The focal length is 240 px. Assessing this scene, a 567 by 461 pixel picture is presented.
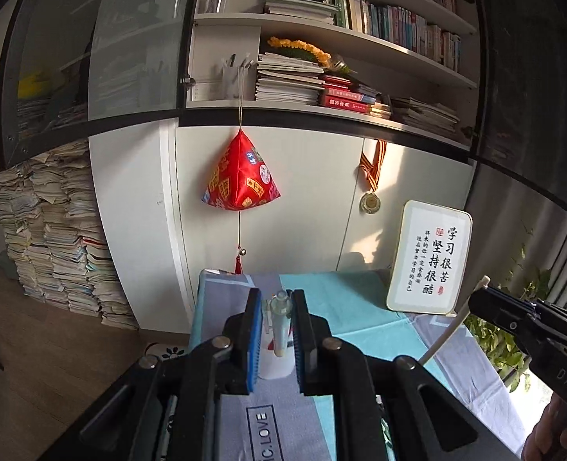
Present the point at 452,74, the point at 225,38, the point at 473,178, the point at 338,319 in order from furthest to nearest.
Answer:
the point at 473,178 → the point at 452,74 → the point at 225,38 → the point at 338,319

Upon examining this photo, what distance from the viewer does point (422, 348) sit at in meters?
0.370

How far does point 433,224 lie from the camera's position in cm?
44.4

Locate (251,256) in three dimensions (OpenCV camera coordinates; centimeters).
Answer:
(-10.4, 8.2, 76.6)

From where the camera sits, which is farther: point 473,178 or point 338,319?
point 473,178

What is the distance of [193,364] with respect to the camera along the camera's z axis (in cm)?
6.6

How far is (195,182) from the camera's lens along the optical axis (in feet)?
2.044

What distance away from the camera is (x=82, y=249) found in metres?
0.703

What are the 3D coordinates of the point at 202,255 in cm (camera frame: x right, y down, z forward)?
(-26.4, 8.0, 74.5)

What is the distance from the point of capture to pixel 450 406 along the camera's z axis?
1.63 inches

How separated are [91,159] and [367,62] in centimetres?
102.5

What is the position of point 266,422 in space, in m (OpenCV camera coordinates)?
(-0.022, 0.263, 0.251)

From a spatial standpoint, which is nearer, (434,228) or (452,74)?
(434,228)

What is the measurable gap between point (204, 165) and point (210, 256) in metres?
0.300

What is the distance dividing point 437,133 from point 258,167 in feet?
2.348

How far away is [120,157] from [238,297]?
463 millimetres

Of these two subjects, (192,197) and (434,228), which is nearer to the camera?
(434,228)

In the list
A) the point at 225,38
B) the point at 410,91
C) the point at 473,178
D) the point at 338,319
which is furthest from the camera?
the point at 410,91

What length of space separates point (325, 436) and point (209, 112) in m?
0.723

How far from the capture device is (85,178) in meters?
0.564

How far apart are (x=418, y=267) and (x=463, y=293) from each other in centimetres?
66.1

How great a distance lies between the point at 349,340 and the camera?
1.286 ft

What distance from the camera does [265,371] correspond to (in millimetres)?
307
